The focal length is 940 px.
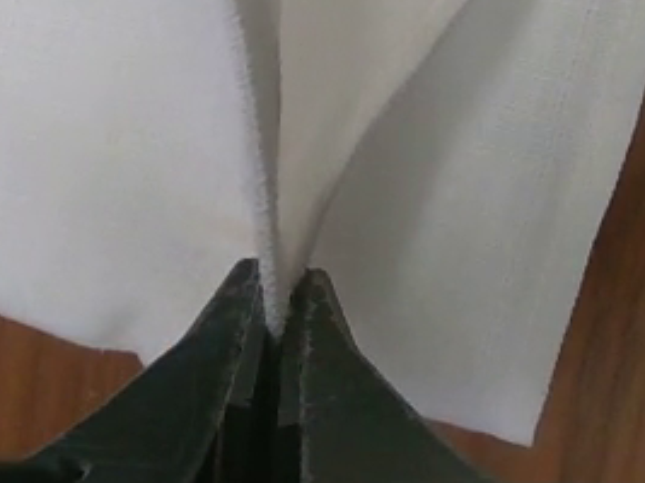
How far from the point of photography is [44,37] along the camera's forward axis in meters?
0.19

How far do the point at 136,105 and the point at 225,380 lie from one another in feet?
0.34

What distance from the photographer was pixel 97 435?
8.4cm

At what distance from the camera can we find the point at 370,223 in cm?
18.1

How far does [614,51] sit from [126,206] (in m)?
0.10

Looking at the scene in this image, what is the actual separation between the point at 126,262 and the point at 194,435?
12.2cm

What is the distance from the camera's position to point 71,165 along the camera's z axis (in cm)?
19.7

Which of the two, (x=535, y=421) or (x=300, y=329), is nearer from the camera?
(x=300, y=329)

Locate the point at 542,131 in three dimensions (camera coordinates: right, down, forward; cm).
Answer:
(4.1, -2.0, 17.2)

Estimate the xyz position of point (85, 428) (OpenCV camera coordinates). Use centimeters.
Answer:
(-2.1, 1.7, 8.7)

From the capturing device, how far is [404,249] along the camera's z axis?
183 mm

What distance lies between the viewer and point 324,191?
162mm

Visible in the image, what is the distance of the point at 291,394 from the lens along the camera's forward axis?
0.10 m

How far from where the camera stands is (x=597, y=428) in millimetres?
192

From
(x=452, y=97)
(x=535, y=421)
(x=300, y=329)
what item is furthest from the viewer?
(x=535, y=421)

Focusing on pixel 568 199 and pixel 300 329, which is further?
pixel 568 199

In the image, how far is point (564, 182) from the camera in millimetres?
176

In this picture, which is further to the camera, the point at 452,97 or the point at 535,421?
the point at 535,421

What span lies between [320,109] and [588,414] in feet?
0.27

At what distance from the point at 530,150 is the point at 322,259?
0.146 ft

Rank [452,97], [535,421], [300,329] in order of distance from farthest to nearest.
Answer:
1. [535,421]
2. [452,97]
3. [300,329]

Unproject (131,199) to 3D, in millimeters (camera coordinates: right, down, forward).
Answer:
(-39, -9, 196)

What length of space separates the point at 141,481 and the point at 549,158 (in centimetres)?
12.1
